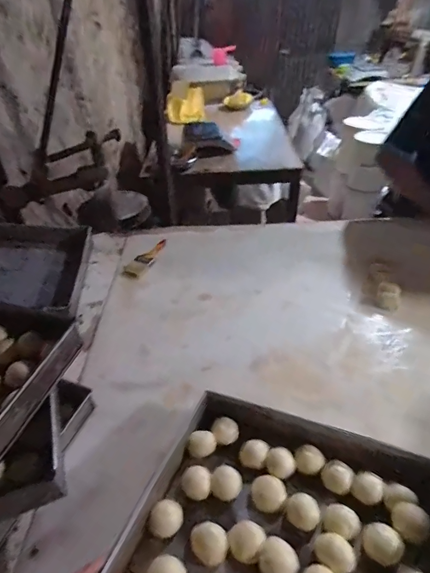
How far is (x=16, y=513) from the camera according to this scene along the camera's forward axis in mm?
476

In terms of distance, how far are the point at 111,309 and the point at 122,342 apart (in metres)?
0.12

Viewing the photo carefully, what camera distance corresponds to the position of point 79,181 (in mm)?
1474

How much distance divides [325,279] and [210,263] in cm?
34.0

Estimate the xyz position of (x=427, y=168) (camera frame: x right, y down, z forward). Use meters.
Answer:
(0.763, -0.422, 1.310)

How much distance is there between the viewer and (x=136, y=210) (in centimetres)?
143.1

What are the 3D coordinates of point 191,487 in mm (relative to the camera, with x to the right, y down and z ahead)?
(-39, 324, 547)

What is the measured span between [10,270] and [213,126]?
4.897 ft

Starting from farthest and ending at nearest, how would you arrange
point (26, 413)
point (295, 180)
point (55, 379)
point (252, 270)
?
point (295, 180)
point (252, 270)
point (55, 379)
point (26, 413)

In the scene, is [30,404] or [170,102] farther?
[170,102]

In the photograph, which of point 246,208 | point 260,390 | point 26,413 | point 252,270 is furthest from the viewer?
point 246,208

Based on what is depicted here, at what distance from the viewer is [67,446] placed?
0.64 metres

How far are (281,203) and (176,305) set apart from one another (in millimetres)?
1456

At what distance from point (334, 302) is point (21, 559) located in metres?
0.83

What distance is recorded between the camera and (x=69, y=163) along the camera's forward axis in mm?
1354

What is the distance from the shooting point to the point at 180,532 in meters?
0.52

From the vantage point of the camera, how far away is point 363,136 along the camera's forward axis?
7.886ft

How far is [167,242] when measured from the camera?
1171 millimetres

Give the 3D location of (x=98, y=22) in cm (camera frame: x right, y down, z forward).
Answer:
(-74.4, -167.2, 230.6)

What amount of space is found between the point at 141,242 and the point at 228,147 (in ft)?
3.69

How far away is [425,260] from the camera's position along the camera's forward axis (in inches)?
42.64

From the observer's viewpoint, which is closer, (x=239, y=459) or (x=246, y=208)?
(x=239, y=459)

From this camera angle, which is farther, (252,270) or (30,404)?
(252,270)
